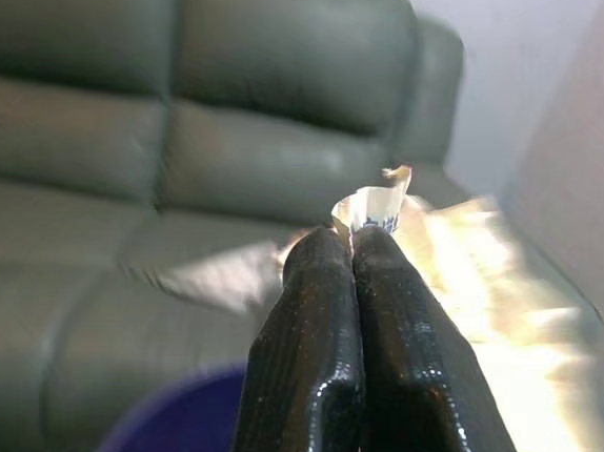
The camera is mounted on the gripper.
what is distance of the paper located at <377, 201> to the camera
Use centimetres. about 12.6cm
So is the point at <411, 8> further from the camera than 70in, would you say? no
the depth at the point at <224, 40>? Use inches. about 34.3in
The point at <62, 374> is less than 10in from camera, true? no
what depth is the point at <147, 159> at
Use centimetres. about 92.1cm
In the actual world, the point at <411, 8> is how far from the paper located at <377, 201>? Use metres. about 0.971m
